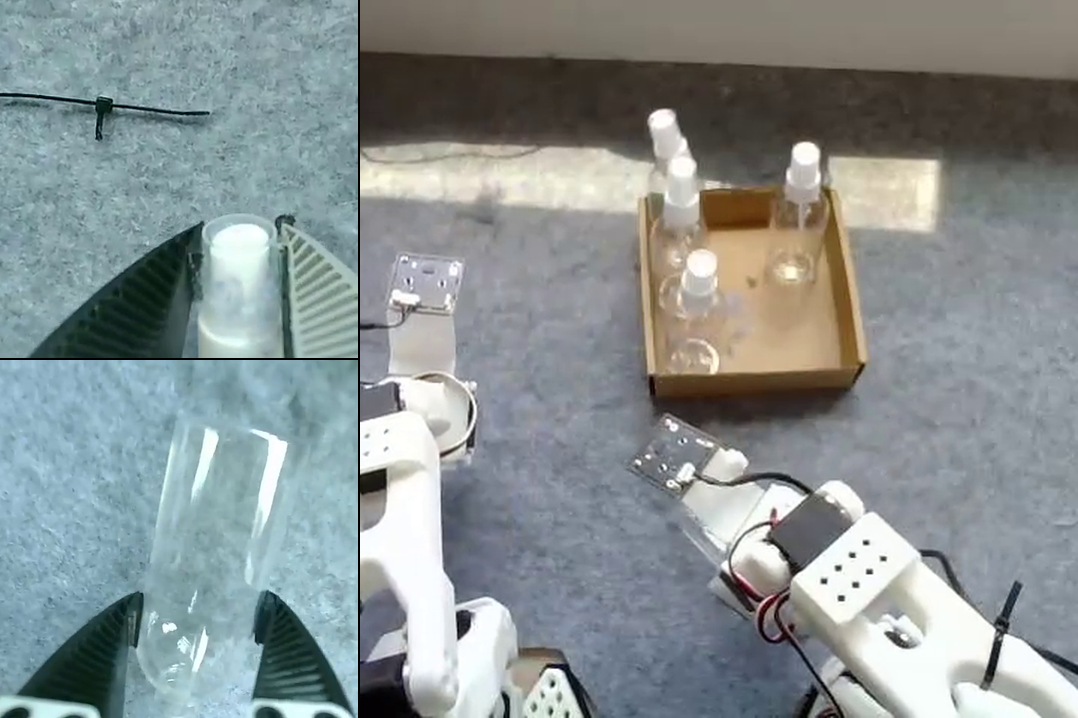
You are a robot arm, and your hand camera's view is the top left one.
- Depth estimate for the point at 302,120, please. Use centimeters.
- Approximately 14.4cm.
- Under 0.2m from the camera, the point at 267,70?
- yes
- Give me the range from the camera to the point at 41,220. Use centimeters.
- The depth is 17.2cm.
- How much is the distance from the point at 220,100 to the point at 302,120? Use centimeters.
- 2.6cm or so.
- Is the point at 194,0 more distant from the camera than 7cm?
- yes
